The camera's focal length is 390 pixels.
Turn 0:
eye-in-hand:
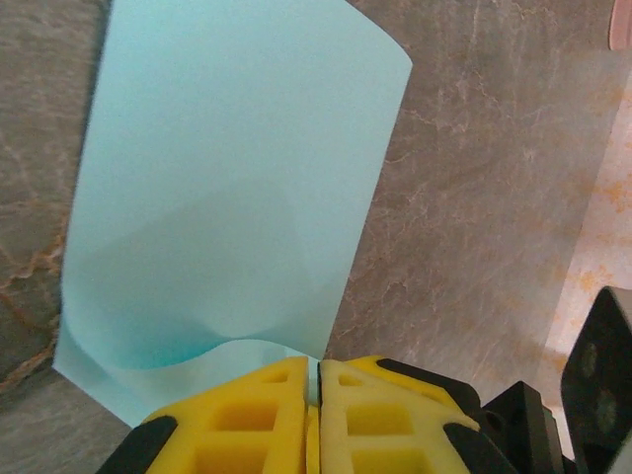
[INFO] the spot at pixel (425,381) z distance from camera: 6 in
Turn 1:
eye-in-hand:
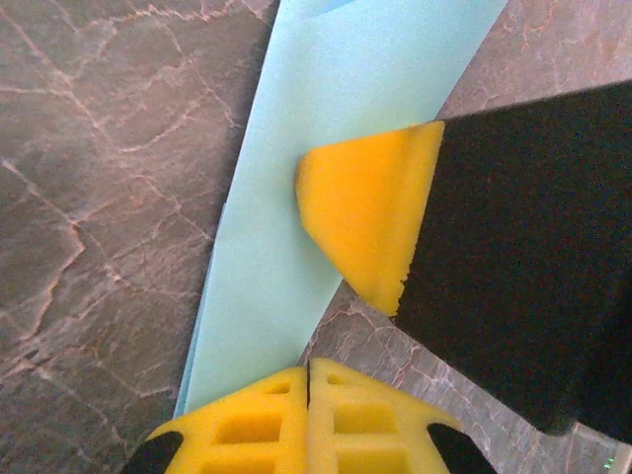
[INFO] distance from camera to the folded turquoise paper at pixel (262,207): 3 in
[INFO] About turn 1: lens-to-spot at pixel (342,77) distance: 4 in
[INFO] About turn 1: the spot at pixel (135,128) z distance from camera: 3 in
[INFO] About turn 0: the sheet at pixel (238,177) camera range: 4 in
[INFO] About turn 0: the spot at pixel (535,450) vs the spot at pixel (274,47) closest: the spot at pixel (274,47)
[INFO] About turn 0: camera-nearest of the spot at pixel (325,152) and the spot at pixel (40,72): the spot at pixel (40,72)
